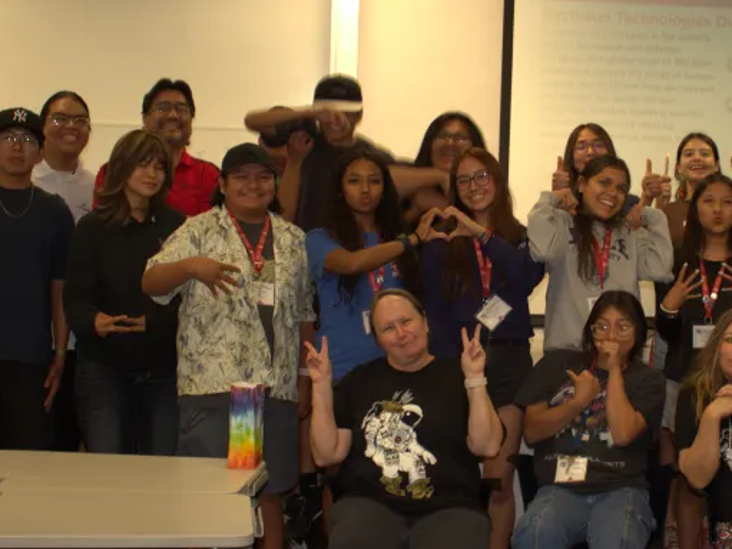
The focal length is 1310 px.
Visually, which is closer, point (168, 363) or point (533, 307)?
point (168, 363)

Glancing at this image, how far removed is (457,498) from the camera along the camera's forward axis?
3.60 m

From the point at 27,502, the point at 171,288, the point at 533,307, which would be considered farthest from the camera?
the point at 533,307

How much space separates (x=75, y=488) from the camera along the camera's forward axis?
3251 millimetres

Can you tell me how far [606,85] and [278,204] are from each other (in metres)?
2.91

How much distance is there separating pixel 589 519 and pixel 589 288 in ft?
3.02

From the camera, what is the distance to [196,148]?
7.33m

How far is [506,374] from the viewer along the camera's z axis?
13.7ft

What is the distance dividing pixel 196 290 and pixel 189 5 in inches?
141

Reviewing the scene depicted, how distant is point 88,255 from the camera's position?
4191mm

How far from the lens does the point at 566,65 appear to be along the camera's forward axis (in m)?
7.20

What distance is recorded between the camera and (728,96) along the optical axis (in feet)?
23.8

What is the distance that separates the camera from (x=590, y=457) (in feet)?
12.1

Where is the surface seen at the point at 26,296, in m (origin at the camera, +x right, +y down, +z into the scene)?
(-1.06, 0.07, 4.29)

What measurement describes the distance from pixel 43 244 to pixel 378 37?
3289 mm

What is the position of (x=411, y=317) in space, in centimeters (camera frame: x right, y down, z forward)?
(13, 12, 361)

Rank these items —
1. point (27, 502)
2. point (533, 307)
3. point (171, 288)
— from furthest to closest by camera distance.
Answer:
1. point (533, 307)
2. point (171, 288)
3. point (27, 502)

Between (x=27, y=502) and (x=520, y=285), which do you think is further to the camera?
(x=520, y=285)

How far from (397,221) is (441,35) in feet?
10.5

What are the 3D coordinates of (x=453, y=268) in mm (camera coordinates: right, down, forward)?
(281, -18, 4181)

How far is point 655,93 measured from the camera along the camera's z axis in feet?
23.7

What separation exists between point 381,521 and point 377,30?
4.18m

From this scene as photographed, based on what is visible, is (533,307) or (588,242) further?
(533,307)
